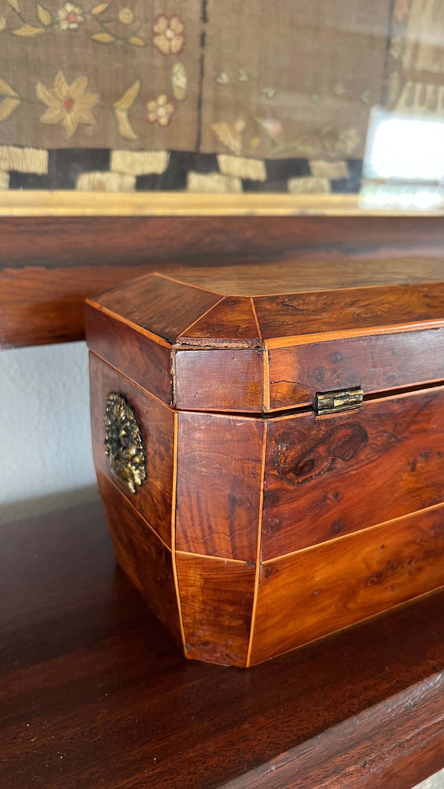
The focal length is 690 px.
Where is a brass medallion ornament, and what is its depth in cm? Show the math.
Position in the image: (124, 442)
Edges: (114, 392), (134, 492)
Span in pixels = √((134 − 114)² + (492 − 392)²) = 102 px
Actual span ≈ 5.6 cm
Distance = focal length × actual span / span in pixels = 690 × 5.6 / 102 = 37.9 cm
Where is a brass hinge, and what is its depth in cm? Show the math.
Position in the image: (337, 401)
Edges: (314, 406), (362, 395)
Span in pixels = √((362 − 314)² + (406 − 395)²) = 49 px
Actual span ≈ 2.4 cm
Distance = focal length × actual span / span in pixels = 690 × 2.4 / 49 = 33.8 cm
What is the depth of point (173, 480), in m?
0.337
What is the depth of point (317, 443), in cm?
34.5
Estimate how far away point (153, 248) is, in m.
0.487
